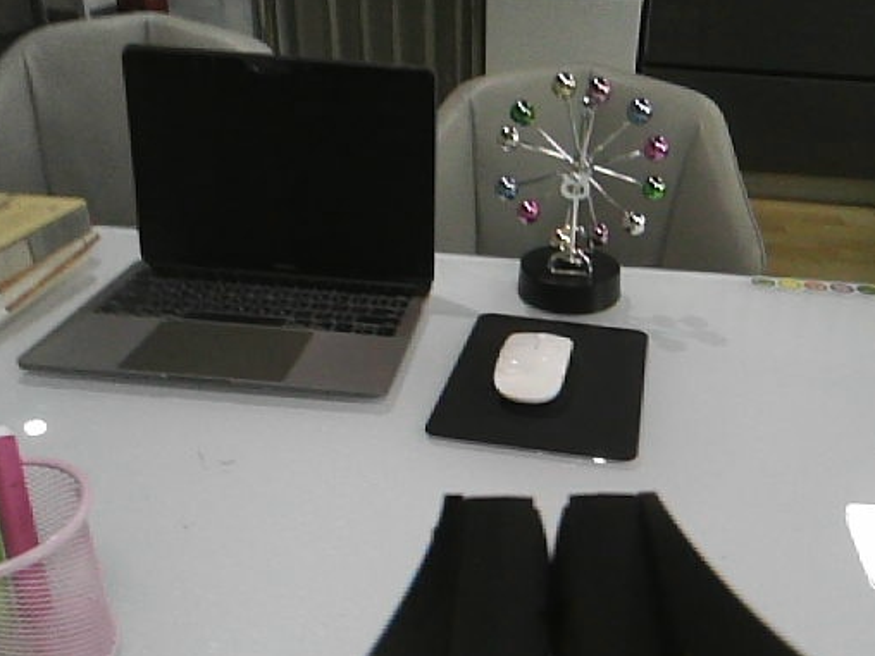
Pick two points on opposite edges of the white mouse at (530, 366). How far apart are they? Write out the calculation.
Real span ≈ 5.7 cm
Edges: (498, 358), (563, 375)
Span in pixels = √((563 − 498)² + (375 − 358)²) = 67 px
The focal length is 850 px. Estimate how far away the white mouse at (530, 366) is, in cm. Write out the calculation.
Distance from the camera = focal length × real span ÷ span in pixels = 850 × 5.7 ÷ 67 = 72.3 cm
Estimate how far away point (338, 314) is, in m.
0.790
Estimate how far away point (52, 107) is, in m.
1.176
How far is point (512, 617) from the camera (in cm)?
9.1
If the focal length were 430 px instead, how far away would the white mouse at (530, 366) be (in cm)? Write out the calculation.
Distance from the camera = focal length × real span ÷ span in pixels = 430 × 5.7 ÷ 67 = 36.6 cm
